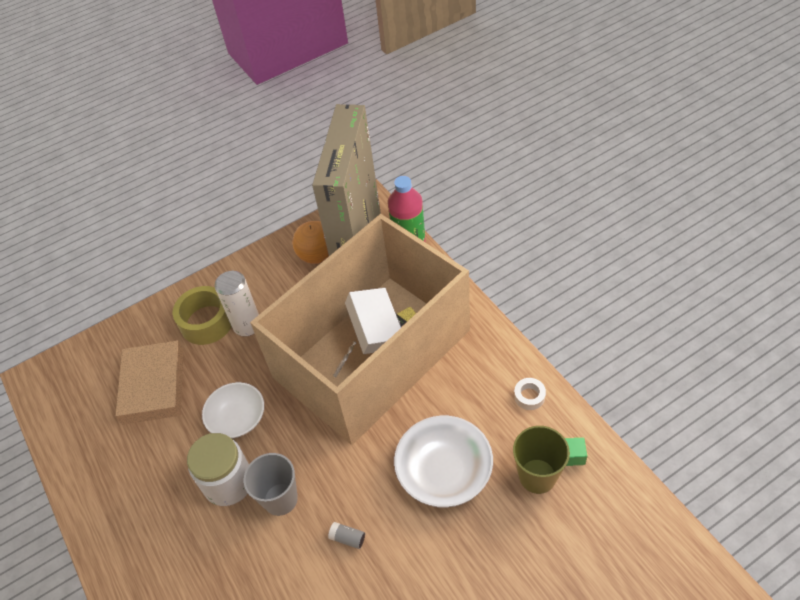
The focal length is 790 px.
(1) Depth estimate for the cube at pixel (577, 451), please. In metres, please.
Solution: 1.22 m
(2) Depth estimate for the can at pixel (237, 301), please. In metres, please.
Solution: 1.36 m
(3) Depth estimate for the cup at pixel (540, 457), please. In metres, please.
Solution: 1.24 m
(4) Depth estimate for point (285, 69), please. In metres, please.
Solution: 3.38 m
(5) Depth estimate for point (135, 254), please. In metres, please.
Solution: 2.83 m
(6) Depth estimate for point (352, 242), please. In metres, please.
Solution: 1.33 m
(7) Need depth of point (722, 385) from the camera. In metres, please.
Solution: 2.32 m
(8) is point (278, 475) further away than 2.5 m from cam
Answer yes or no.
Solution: no
